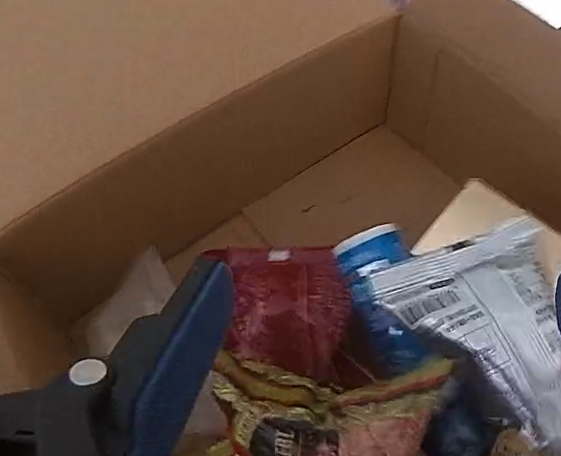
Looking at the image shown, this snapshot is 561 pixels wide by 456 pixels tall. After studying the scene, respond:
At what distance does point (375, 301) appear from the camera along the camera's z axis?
0.187 meters

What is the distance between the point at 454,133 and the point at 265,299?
5.47 inches

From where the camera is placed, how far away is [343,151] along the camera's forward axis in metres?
0.310

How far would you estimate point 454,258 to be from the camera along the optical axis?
0.187 metres

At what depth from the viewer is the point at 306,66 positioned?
237 mm

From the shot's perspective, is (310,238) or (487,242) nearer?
(487,242)

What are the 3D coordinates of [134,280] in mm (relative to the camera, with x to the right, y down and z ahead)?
(-77, 29, 269)

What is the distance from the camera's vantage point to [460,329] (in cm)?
16.9

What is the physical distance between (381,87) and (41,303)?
21.8 centimetres

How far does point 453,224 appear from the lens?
0.208 m

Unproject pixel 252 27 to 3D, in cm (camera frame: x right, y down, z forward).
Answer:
(-1.6, -9.7, 24.6)

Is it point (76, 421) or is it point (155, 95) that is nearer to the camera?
point (76, 421)

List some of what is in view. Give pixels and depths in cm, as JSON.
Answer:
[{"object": "blue-labelled bottle", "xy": [384, 259], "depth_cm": 19.9}, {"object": "red packet", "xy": [289, 311], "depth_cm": 21.0}, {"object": "open cardboard box", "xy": [186, 79], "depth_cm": 23.1}, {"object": "silver snack bag", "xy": [496, 362], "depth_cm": 16.0}]

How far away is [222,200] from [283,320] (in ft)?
0.295

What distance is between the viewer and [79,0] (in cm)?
27.3

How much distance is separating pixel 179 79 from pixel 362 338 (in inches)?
5.40

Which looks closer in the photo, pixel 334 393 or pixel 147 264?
pixel 334 393

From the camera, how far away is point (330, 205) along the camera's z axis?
292 millimetres
